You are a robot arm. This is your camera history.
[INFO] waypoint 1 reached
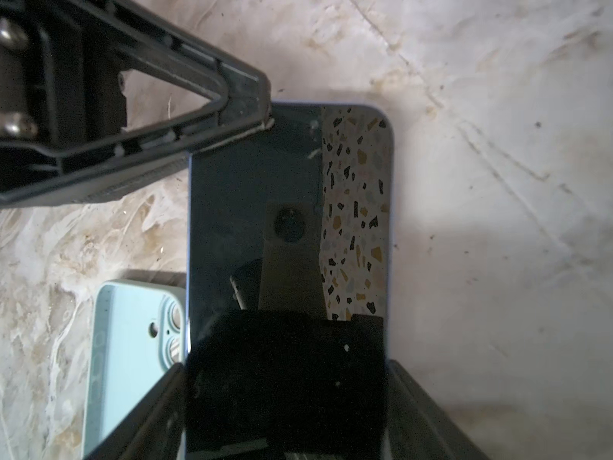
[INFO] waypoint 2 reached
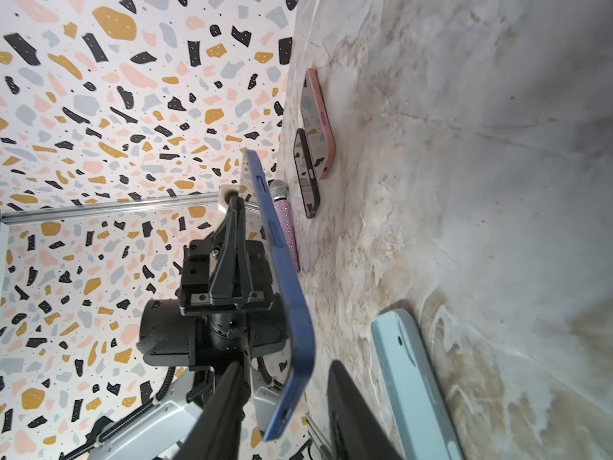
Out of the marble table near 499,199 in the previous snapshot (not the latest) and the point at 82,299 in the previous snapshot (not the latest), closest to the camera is the marble table near 499,199 in the previous snapshot (not the latest).
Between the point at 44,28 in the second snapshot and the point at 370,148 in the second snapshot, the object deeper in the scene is the point at 44,28 in the second snapshot.
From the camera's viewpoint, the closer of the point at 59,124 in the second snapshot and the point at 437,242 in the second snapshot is the point at 437,242 in the second snapshot.
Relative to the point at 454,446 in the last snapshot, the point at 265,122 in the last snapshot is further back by fifty-four centimetres.
